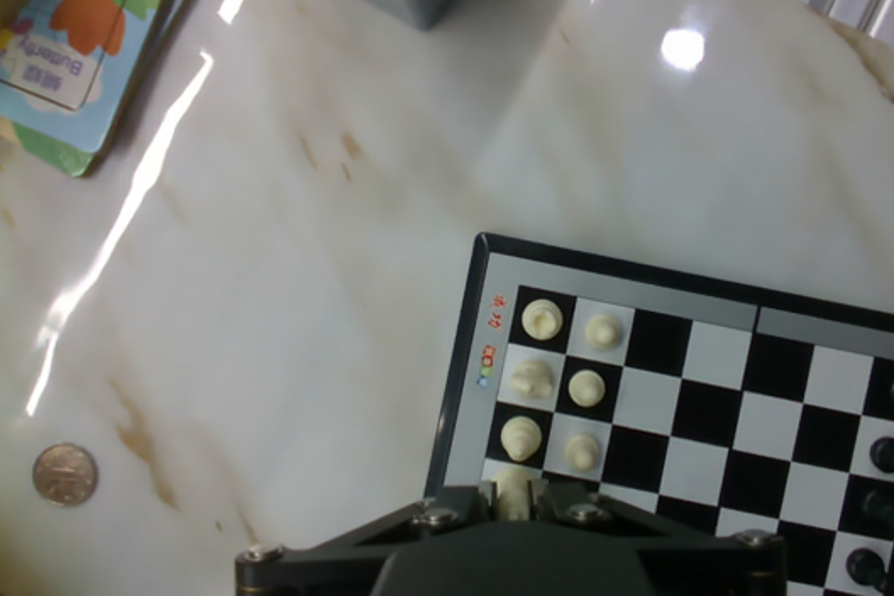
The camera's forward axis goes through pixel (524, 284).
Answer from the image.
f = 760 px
position of the coin wrt camera, x forward, y right, z up, units centimeters?
(30.4, -18.3, -7.5)
how far is the coloured card from the camera along each axis (x forward, y right, z up)? give three numbers in centimeters.
(28.8, -17.6, 8.6)
